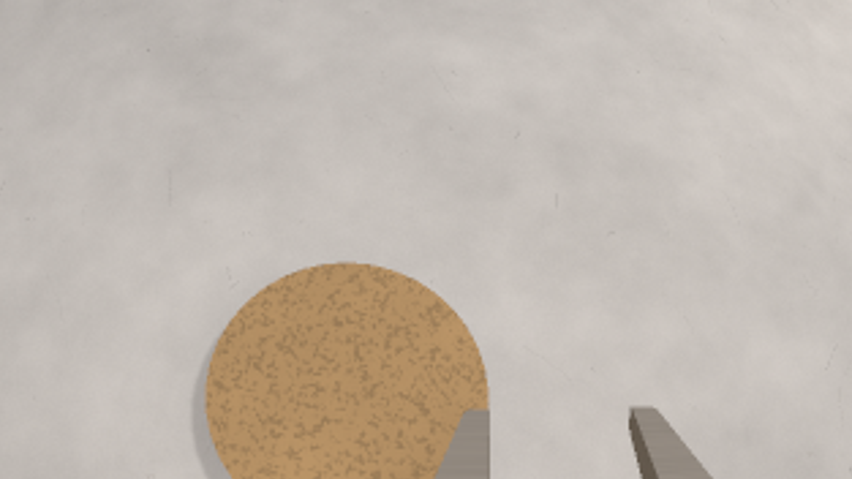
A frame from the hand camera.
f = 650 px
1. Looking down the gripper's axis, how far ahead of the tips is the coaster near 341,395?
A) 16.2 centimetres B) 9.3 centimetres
B
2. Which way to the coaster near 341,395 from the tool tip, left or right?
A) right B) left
B
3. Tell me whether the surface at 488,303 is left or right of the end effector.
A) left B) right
A
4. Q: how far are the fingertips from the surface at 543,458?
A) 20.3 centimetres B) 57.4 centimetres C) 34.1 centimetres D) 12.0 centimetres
D
